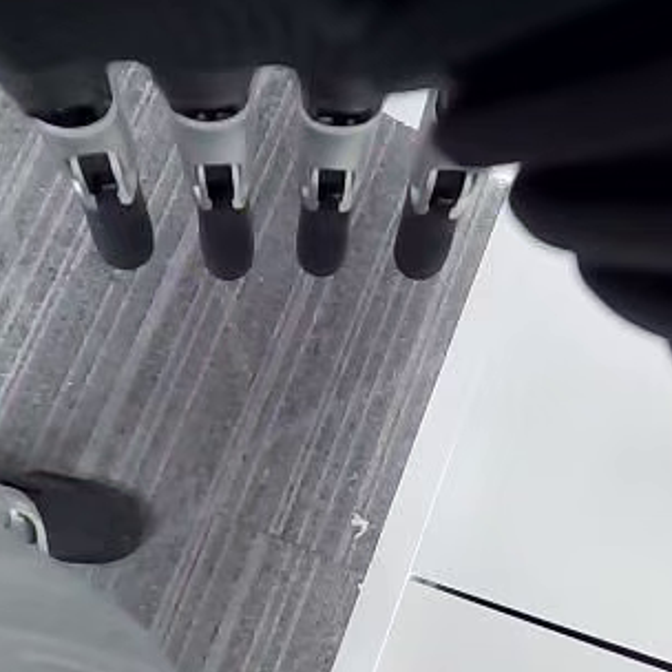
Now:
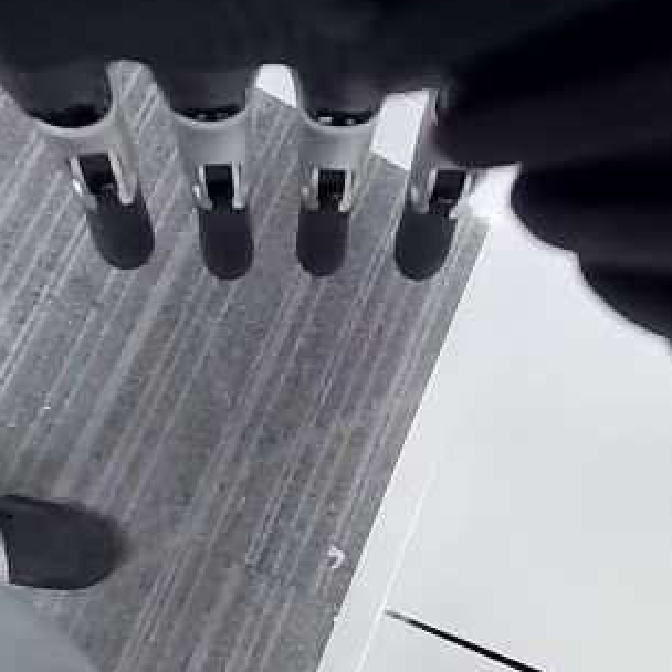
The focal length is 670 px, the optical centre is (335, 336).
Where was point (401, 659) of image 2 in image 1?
[429, 624]
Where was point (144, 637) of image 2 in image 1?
[174, 607]
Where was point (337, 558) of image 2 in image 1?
[360, 526]
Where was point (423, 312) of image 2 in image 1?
[441, 281]
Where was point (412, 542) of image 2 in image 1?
[437, 510]
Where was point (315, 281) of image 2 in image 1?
hidden
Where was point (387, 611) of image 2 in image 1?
[414, 577]
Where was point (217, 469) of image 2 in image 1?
[240, 441]
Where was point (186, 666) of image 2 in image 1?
[216, 634]
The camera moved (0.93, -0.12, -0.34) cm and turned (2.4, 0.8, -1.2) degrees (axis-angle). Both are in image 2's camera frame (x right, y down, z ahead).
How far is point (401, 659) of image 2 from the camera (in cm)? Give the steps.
In image 1: (429, 624)
Lens distortion: small
With the camera's turn undone = (429, 624) rotated by (-2.4, -0.8, 1.2) degrees = (415, 659)
Shift in x = 415 - 401 = 14 px
Pixels from centre = 415 - 335 = 80 px
Depth = (focal length × move right - pixels from centre × move ahead) / shift = (670 × 0.93 - 80 × (-0.34)) / 14 = (623.1 - (-27.2)) / 14 = 650.3 / 14 = 46.4 cm
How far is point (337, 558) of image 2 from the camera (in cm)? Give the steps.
In image 1: (360, 526)
Lens distortion: small
With the camera's turn undone = (360, 526) rotated by (-2.4, -0.8, 1.2) degrees = (347, 557)
Shift in x = 347 - 337 = 10 px
Pixels from centre = 347 - 335 = 12 px
Depth = (focal length × move right - pixels from centre × move ahead) / shift = (670 × 0.93 - 12 × (-0.34)) / 10 = (623.1 - (-4.08)) / 10 = 627.18 / 10 = 62.7 cm
